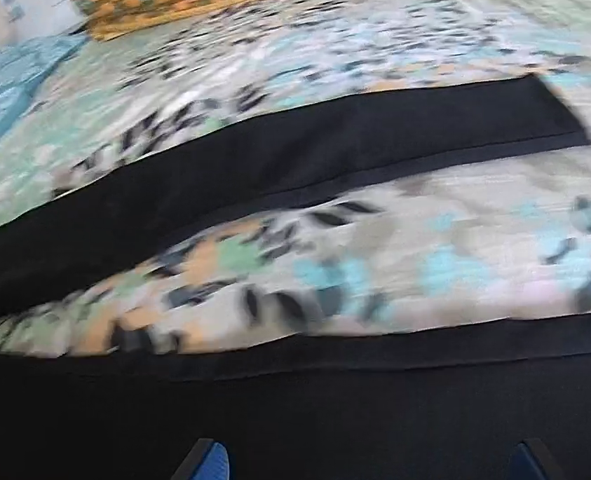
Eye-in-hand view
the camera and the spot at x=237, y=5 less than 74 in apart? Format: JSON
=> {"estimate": true}
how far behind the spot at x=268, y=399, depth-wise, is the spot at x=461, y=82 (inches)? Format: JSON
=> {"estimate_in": 8.5}
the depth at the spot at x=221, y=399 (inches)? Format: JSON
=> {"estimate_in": 8.7}
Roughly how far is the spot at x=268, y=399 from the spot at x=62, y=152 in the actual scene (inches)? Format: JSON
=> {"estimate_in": 23.2}
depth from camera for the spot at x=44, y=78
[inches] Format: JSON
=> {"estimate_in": 43.6}
